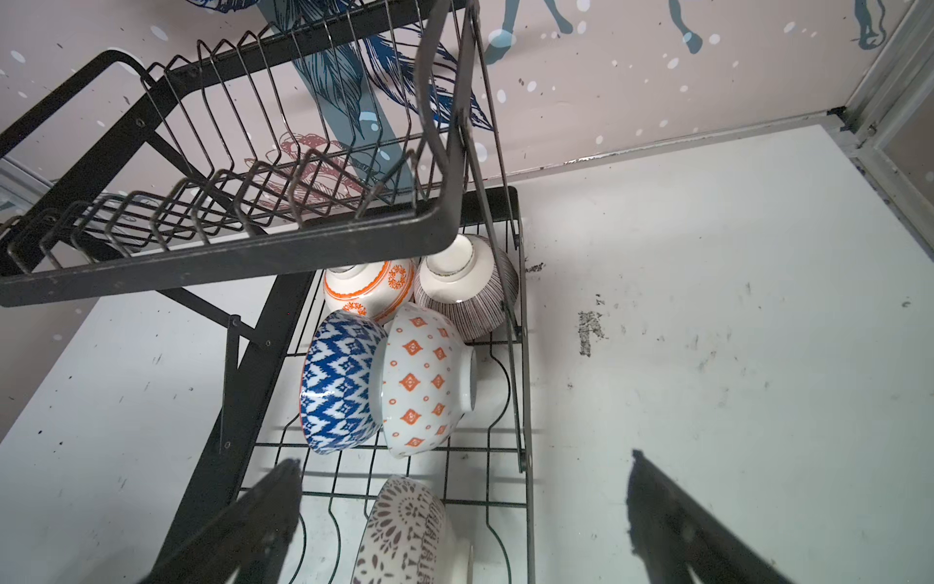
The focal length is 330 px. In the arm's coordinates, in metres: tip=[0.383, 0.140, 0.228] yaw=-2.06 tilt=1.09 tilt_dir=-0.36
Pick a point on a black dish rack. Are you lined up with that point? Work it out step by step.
Black dish rack: pixel (227, 263)
Spot straight below the gripper: (528, 508)
Gap right in the image: about -0.089 m
Gap up in the image: about 0.070 m
Image right, in the arm's axes = (cos(yaw), sin(yaw)) = (cos(-2.06), sin(-2.06)) = (-0.470, -0.883)
Image up, in the arm's axes = (-sin(yaw), cos(yaw)) = (0.883, -0.470)
Move = gap right * image right + gap up * image up = -0.089 * (-0.470, -0.883) + 0.070 * (0.883, -0.470) = (0.104, 0.046) m
Target = tip + move = (0.383, 0.140) + (0.104, 0.046) = (0.487, 0.186) m
Length of the move = sqrt(0.104^2 + 0.046^2) = 0.114 m
Lined up (within 0.02 m)? 0.114 >= 0.02, so no
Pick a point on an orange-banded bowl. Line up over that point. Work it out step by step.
Orange-banded bowl: pixel (368, 288)
Spot straight below the gripper: (528, 508)
Gap right in the image: about -0.136 m
Gap up in the image: about 0.181 m
Image right, in the arm's axes = (cos(yaw), sin(yaw)) = (cos(-2.06), sin(-2.06)) = (-0.470, -0.883)
Image up, in the arm's axes = (-sin(yaw), cos(yaw)) = (0.883, -0.470)
Move = gap right * image right + gap up * image up = -0.136 * (-0.470, -0.883) + 0.181 * (0.883, -0.470) = (0.224, 0.035) m
Target = tip + move = (0.383, 0.140) + (0.224, 0.035) = (0.607, 0.175) m
Length of the move = sqrt(0.224^2 + 0.035^2) = 0.227 m
Lined up to begin with (within 0.02 m)? 0.227 >= 0.02, so no
